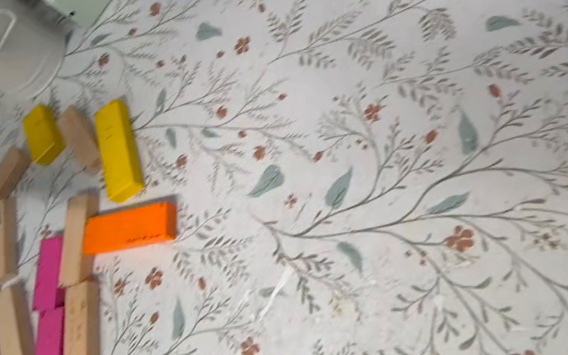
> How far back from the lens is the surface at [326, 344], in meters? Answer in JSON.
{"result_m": 0.330}
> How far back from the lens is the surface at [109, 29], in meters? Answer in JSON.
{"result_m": 0.523}
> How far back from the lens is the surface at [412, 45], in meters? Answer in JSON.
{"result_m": 0.356}
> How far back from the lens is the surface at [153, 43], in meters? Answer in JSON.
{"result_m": 0.486}
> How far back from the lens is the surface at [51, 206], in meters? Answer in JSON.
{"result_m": 0.491}
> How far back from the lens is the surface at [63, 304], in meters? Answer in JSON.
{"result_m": 0.440}
